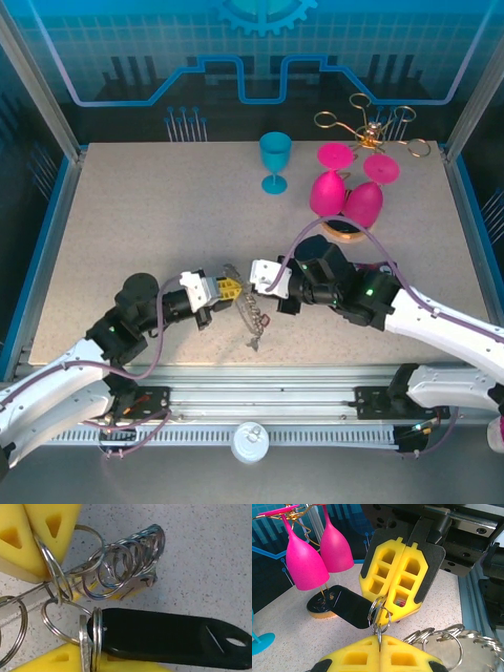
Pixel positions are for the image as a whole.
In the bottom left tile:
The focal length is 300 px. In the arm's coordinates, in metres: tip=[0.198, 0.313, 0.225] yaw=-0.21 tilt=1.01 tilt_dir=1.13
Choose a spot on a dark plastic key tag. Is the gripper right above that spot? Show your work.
Dark plastic key tag: at (176, 640)
Where the gripper would land: (89, 659)
Gap right in the picture ≈ 0.018 m
Gap up in the picture ≈ 0.002 m
Picture right, in the arm's axes = (cos(yaw), sin(yaw)) = (cos(-0.21), sin(-0.21)) = (0.978, -0.208)
Picture up, in the arm's axes = (-sin(yaw), cos(yaw)) = (0.208, 0.978)
Move = gap right · picture right + gap up · picture up = 0.018 · (0.978, -0.208) + 0.002 · (0.208, 0.978) = (0.018, -0.002) m
Goal = tip + move = (0.198, 0.313) + (0.018, -0.002) = (0.216, 0.311) m
Distance to move = √(0.018² + (-0.002)²) = 0.018 m
Lined up (within 0.02 m)? 0.018 < 0.02, so yes
